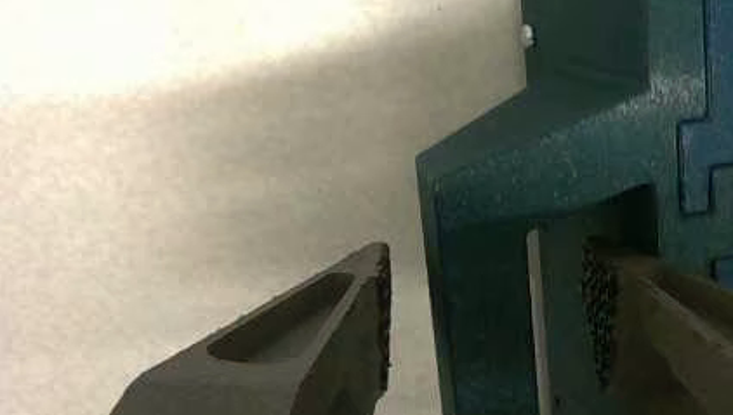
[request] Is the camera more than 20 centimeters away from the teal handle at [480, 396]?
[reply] no
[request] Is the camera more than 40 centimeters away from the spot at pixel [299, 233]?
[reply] no
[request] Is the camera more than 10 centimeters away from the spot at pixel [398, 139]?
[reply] yes
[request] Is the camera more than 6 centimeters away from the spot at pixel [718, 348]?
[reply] yes
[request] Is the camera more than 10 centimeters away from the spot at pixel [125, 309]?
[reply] yes
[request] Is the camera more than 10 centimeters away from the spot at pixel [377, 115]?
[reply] yes
